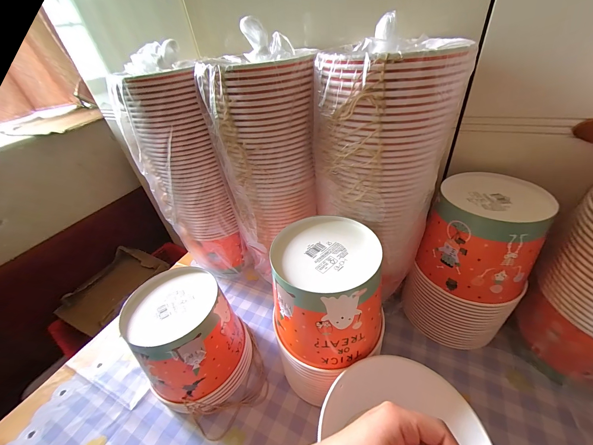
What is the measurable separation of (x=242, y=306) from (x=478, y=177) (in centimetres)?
49.7

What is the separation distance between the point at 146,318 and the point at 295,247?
0.231 m

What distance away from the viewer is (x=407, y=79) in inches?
9.56

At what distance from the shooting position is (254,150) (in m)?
0.356

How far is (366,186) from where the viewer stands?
0.312m

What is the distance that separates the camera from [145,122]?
0.392 meters

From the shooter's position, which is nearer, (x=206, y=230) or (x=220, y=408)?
(x=220, y=408)

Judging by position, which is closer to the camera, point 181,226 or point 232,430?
point 232,430

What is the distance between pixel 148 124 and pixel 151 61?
0.104 m

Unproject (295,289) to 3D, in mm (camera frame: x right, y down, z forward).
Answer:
(-1, 70, 265)

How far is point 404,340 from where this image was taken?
45.8 centimetres

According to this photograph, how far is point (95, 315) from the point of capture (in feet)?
2.867

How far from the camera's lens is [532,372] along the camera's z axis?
1.317 ft

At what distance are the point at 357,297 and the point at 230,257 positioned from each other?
1.232 feet

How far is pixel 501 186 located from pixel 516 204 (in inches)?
1.85

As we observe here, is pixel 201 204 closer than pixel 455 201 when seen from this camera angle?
No

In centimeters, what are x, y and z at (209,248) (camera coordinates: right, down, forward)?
(-19.0, 5.6, 55.0)

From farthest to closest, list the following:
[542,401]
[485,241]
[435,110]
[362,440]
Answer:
[542,401] > [485,241] > [435,110] > [362,440]

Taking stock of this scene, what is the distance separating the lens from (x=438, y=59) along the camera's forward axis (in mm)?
232

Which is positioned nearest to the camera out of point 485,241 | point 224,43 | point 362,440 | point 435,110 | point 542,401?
point 362,440

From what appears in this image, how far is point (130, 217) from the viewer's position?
1051 mm

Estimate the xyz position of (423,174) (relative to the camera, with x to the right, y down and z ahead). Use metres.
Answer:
(0.160, -0.061, 0.316)

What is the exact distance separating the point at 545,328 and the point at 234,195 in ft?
1.677
